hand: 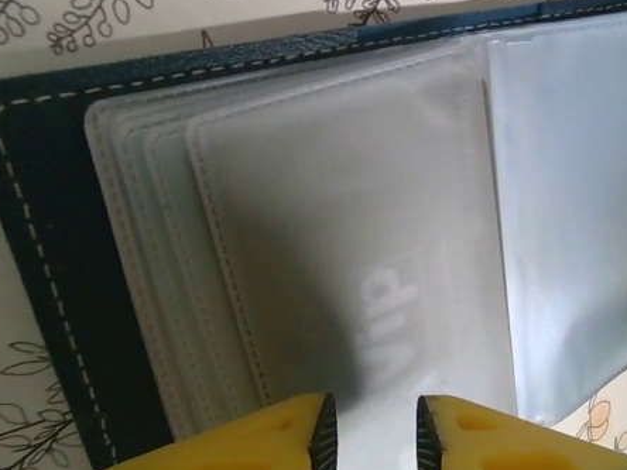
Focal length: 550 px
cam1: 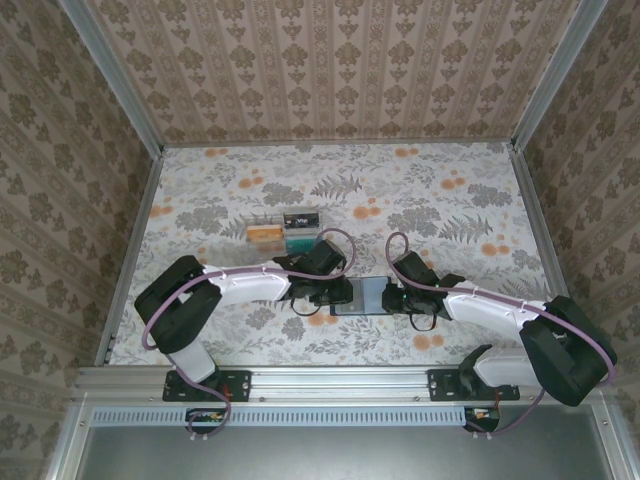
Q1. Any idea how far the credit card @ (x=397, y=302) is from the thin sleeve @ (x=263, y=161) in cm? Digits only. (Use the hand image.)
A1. 3.7

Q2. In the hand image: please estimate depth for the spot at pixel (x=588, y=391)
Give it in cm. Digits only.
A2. 14.2

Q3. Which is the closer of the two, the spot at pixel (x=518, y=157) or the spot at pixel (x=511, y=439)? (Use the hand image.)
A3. spot at pixel (x=511, y=439)

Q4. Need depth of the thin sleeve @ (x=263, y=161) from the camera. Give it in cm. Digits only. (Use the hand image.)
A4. 8.6

